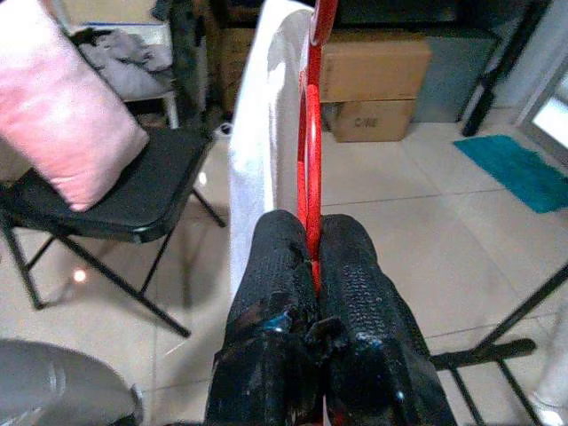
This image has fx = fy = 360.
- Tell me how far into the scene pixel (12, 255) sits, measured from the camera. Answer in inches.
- Depth: 34.4 in.
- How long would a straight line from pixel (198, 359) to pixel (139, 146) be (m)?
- Around 0.562 m, point to point.
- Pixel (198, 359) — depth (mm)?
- It's about 923 mm away.
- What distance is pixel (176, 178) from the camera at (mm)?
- Somewhere near 880 mm.
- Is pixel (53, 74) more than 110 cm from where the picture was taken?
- No.
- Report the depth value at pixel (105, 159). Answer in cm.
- About 79.3 cm.
